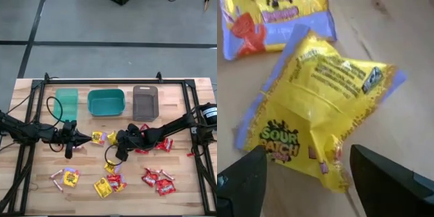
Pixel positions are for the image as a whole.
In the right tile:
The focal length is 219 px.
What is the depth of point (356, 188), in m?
0.099
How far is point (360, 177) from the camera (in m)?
0.094
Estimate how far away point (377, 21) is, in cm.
15.2
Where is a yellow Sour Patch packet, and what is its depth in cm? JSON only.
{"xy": [315, 108], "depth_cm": 10.0}
